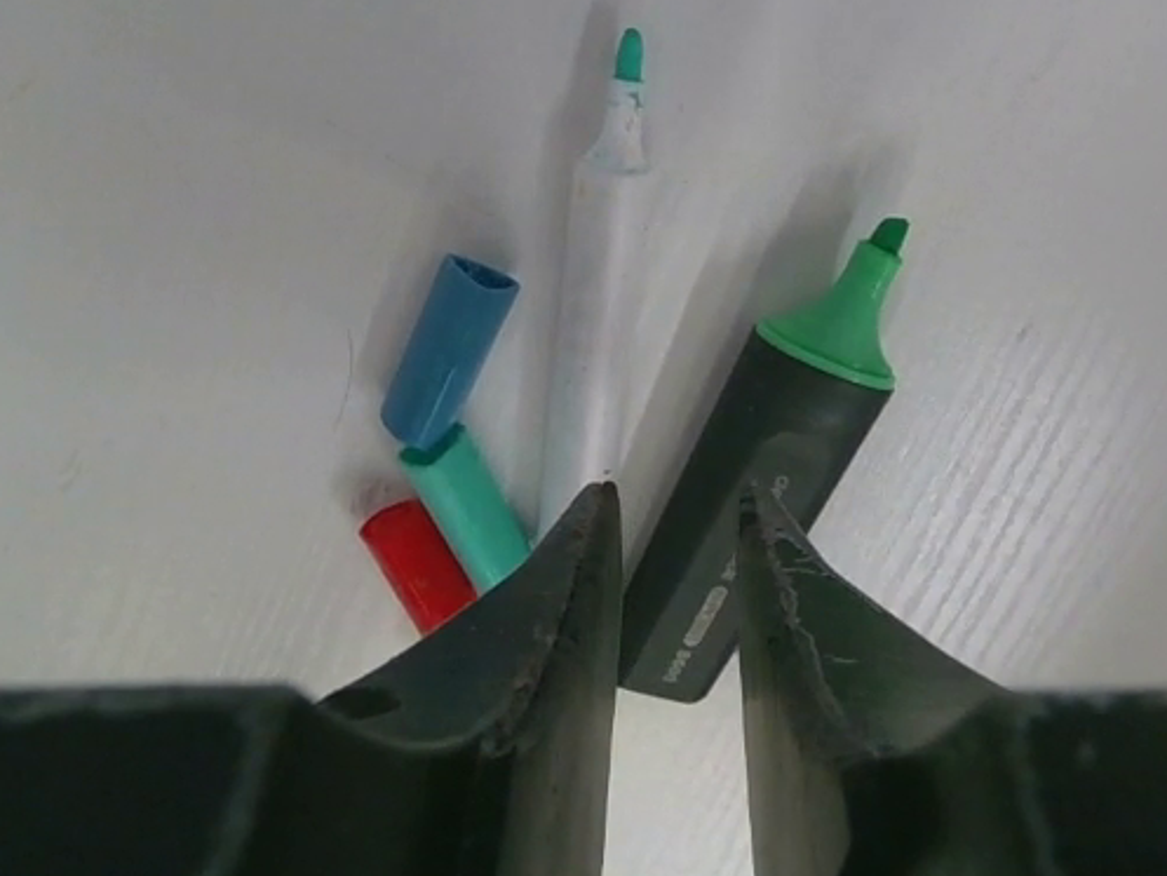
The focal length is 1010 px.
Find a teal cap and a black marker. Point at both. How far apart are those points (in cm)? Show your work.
Teal cap: pixel (463, 508), depth ≈ 17.3 cm
Black marker: pixel (757, 459), depth ≈ 17.5 cm
Offset in the image plane ≈ 5.1 cm
Depth offset = 17.5 - 17.3 = 0.2 cm
Total distance = √(offset in the image plane² + depth offset²) = √(5.1² + 0.2²) = 5.1 cm
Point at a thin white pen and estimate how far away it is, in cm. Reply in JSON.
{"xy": [588, 306], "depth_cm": 16.8}
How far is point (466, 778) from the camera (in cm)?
4.5
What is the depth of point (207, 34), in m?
0.144
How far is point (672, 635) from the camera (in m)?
0.190
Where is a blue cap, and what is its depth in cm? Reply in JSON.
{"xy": [452, 351], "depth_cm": 16.2}
